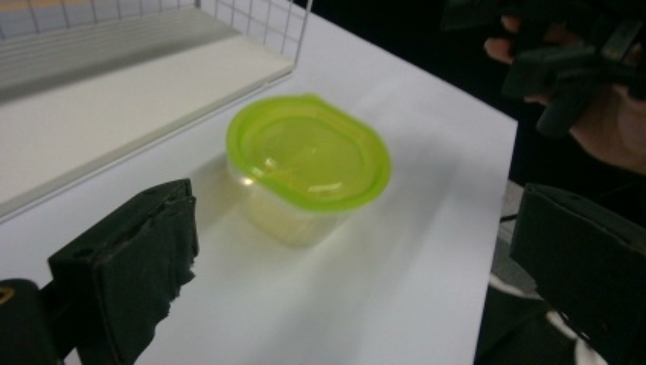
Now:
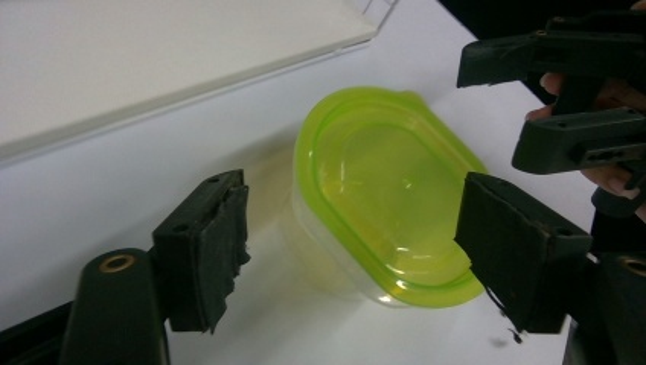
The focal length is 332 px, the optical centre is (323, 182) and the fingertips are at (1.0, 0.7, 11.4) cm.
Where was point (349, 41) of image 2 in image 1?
[273, 76]
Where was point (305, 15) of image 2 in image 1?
[233, 65]
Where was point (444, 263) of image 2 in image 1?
[357, 177]
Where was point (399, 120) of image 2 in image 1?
[302, 113]
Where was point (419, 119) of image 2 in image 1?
[317, 108]
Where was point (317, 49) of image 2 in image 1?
[248, 86]
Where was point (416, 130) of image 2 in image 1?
[316, 116]
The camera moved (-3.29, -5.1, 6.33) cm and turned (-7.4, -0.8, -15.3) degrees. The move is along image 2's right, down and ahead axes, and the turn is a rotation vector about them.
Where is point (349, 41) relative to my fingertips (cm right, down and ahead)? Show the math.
Same point in image 1: (273, 76)
Lens distortion: small
With the camera's turn undone = (273, 76) rotated by (7.4, 0.8, 15.3) degrees = (312, 18)
Disparity in x = 312 − 349 = -37 px
Pixels from centre = 312 − 323 = -11 px
Depth = (focal length × move right − pixels from centre × move ahead) ÷ disparity = (332 × (-3.29) − (-11) × 6.33) ÷ (-37) = (-1092.28 − (-69.63)) ÷ (-37) = -1022.65 ÷ (-37) = 27.6 cm
Right of the camera = (x − centre x) × depth ÷ focal length = (349 − 323) × 27.6 ÷ 332 = 2.2 cm
Down from the camera = (y − centre y) × depth ÷ focal length = (41 − 182) × 27.6 ÷ 332 = -11.7 cm
Offset = (right, down, depth) − fingertips = (2.2, -11.7, 27.6) − (1.0, 0.7, 11.4) = (1.2, -12.4, 16.2) cm
Between the fingers? no
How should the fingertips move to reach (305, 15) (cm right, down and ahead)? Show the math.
Same point in image 1: (233, 65)
Lens distortion: small
With the camera's turn undone = (233, 65) rotated by (7.4, 0.8, 15.3) degrees = (274, -6)
Disparity in x = 274 − 305 = -31 px
Pixels from centre = 274 − 323 = -49 px
Depth = (focal length × move right − pixels from centre × move ahead) ÷ disparity = (332 × (-3.29) − (-49) × 6.33) ÷ (-31) = (-1092.28 − (-310.17)) ÷ (-31) = -782.11 ÷ (-31) = 25.2 cm
Right of the camera = (x − centre x) × depth ÷ focal length = (305 − 323) × 25.2 ÷ 332 = -1.4 cm
Down from the camera = (y − centre y) × depth ÷ focal length = (15 − 182) × 25.2 ÷ 332 = -12.7 cm
Offset = (right, down, depth) − fingertips = (-1.4, -12.7, 25.2) − (1.0, 0.7, 11.4) = (-2.4, -13.4, 13.8) cm
Between the fingers? no
